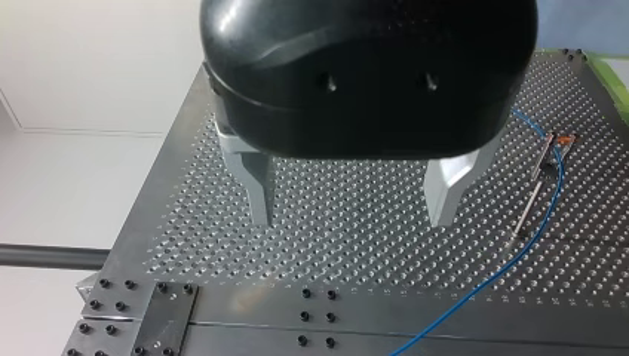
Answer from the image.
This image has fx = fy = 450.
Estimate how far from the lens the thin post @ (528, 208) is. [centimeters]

It's about 58.1 centimeters away.

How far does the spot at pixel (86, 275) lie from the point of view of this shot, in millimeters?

About 1469 millimeters from the camera.

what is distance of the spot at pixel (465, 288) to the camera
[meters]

The depth is 0.549 meters.

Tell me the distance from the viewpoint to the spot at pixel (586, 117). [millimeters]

815 millimeters, roughly.

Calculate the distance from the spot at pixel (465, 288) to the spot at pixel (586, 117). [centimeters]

It comes to 47.6 centimeters.

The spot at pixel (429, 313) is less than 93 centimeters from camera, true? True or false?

True

